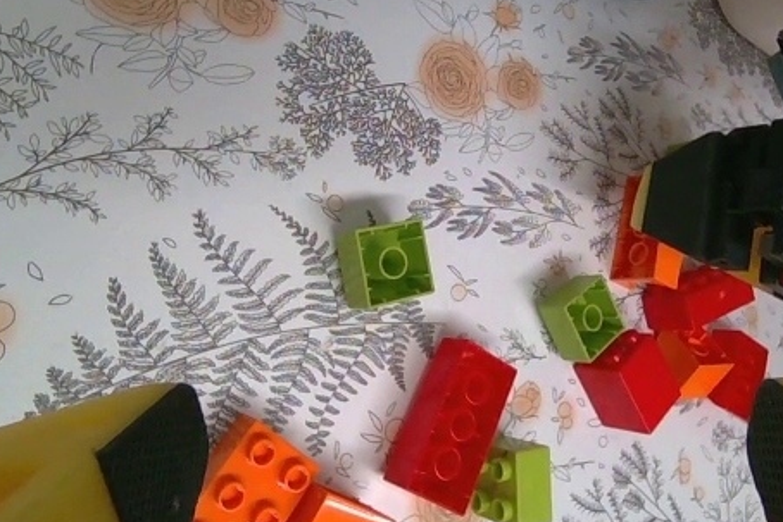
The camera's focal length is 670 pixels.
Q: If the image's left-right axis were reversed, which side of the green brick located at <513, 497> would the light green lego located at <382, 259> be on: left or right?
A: right
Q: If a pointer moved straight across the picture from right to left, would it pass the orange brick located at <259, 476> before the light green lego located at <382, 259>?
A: no
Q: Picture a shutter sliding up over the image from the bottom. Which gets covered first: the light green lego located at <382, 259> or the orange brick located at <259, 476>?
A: the orange brick
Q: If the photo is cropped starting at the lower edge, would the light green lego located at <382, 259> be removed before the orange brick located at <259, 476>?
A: no
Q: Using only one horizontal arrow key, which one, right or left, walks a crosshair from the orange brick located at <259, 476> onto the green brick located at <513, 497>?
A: right
